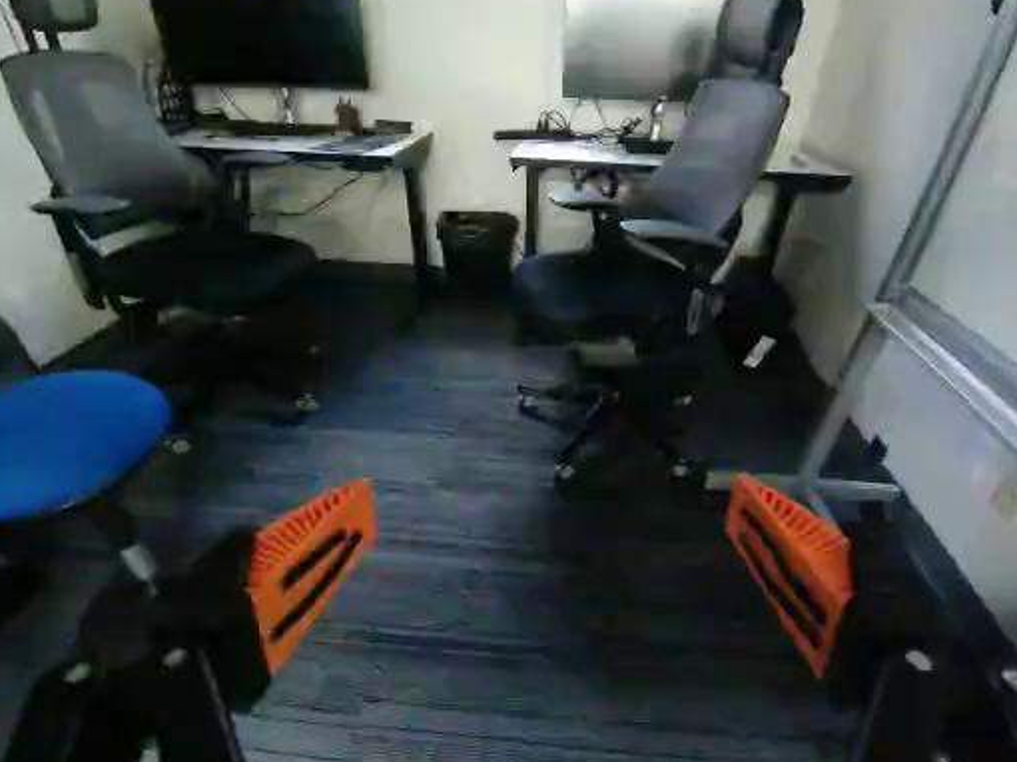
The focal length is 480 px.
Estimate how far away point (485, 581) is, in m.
1.166
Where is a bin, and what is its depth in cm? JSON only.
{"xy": [475, 252], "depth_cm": 225.3}
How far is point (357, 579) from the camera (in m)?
1.156
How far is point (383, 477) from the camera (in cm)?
142.7
